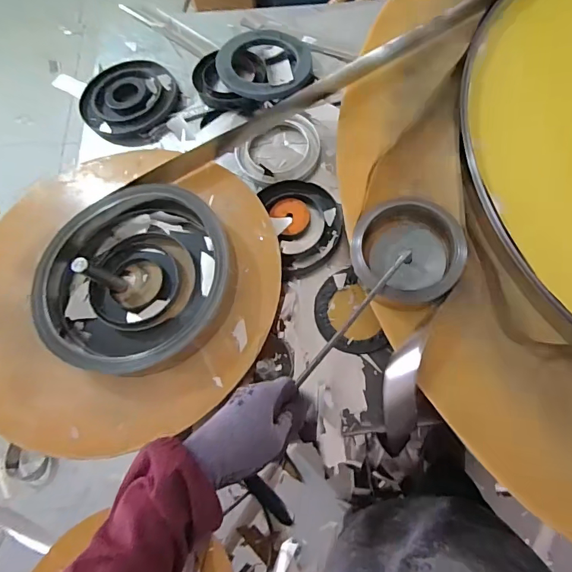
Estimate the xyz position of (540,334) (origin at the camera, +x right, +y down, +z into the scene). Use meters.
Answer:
(0.317, 0.059, 0.482)

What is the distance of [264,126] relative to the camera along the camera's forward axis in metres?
0.627

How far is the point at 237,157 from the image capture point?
0.677 metres

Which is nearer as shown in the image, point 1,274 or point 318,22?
point 1,274

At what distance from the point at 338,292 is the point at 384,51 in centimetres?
37.3

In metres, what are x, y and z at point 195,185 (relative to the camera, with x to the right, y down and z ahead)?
(-0.119, -0.144, 0.606)

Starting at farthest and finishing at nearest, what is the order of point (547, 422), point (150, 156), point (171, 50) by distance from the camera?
point (171, 50), point (150, 156), point (547, 422)

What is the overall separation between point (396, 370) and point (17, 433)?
426 mm

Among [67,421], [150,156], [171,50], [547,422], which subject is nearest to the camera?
[547,422]

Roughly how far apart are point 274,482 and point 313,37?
111.6 centimetres

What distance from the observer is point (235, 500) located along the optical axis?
1.233 m

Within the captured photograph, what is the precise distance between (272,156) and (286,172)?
4.1cm

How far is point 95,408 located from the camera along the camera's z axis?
567 millimetres

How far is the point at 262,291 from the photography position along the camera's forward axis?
1.840 ft

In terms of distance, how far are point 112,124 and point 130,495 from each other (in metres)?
0.576

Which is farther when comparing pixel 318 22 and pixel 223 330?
pixel 318 22

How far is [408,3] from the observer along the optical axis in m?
0.681

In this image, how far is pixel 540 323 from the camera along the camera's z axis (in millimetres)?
484

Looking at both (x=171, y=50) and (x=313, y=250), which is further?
(x=171, y=50)

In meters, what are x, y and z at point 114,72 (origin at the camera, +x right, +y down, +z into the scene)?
(-0.290, -0.378, 0.766)

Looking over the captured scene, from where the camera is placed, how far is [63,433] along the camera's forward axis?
55.9cm

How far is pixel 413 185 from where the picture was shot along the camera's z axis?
57.7 centimetres

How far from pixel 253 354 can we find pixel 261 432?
0.138 m
